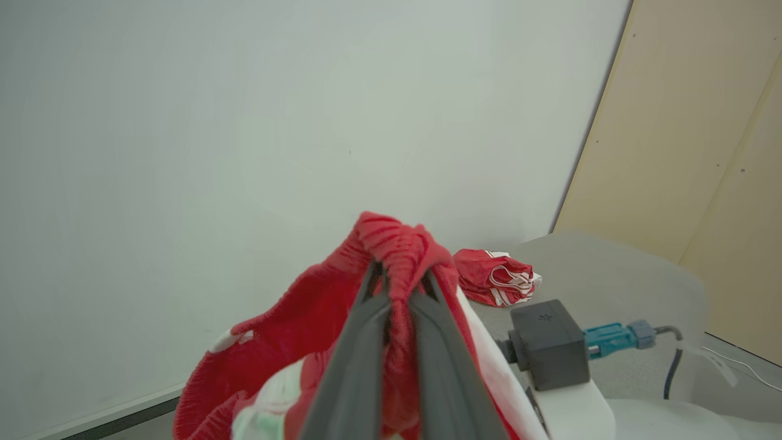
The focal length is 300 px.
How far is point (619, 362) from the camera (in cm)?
51.6
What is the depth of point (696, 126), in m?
1.260
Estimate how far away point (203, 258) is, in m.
0.598
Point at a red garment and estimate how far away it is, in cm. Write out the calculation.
Location: (498, 285)
Edges: (487, 304), (499, 252)
Size in pixels = √((499 − 487)² + (304 − 252)²) = 53 px
Actual size ≈ 11.4 cm
Distance = focal length × actual size / size in pixels = 300 × 11.4 / 53 = 64.5 cm
